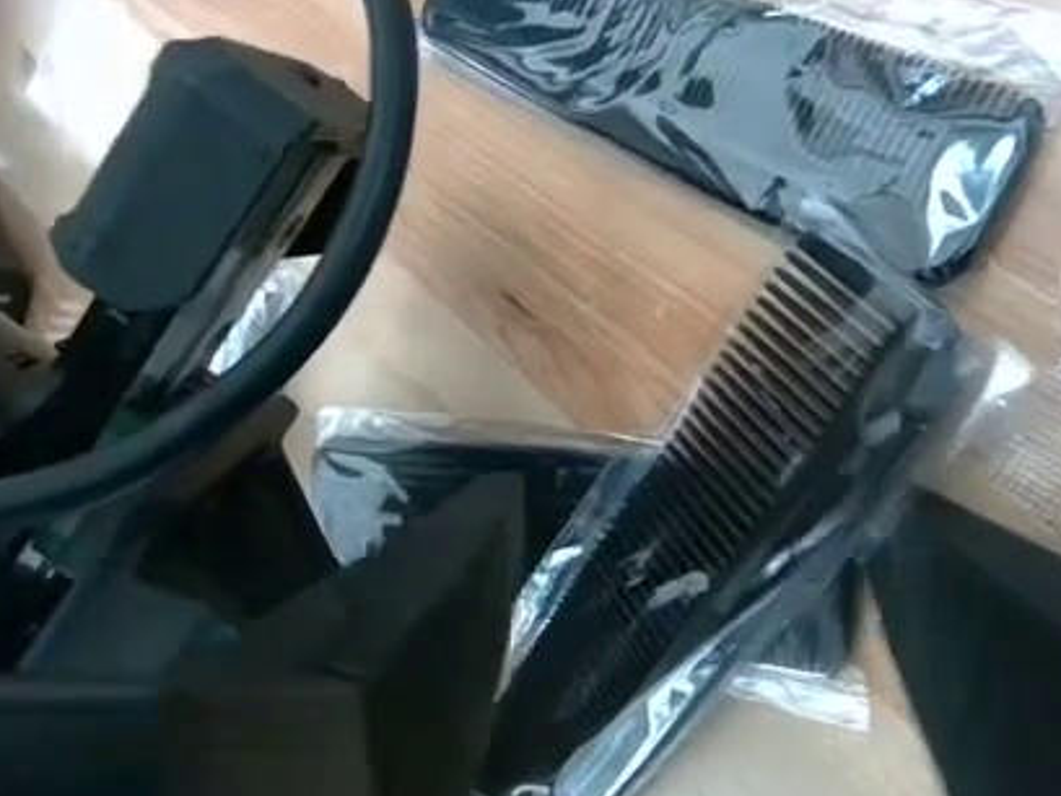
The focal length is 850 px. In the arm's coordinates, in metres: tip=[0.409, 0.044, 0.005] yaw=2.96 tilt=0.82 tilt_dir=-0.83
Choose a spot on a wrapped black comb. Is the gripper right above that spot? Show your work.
Wrapped black comb: at (784, 478)
Where the gripper would land: (744, 503)
Error right in the picture: about 0.006 m
Error up in the picture: about 0.004 m
Picture right, in the arm's axes = (cos(yaw), sin(yaw)) = (cos(2.96), sin(2.96)) = (-0.984, 0.181)
Picture up, in the arm's axes = (-sin(yaw), cos(yaw)) = (-0.181, -0.984)
Move = error right * picture right + error up * picture up = 0.006 * (-0.984, 0.181) + 0.004 * (-0.181, -0.984) = (-0.007, -0.003) m
New position = tip + move = (0.409, 0.044) + (-0.007, -0.003) = (0.402, 0.041) m
Distance to move = sqrt((-0.007)^2 + (-0.003)^2) = 0.008 m
Lined up (within 0.02 m)? 0.008 < 0.02, so yes
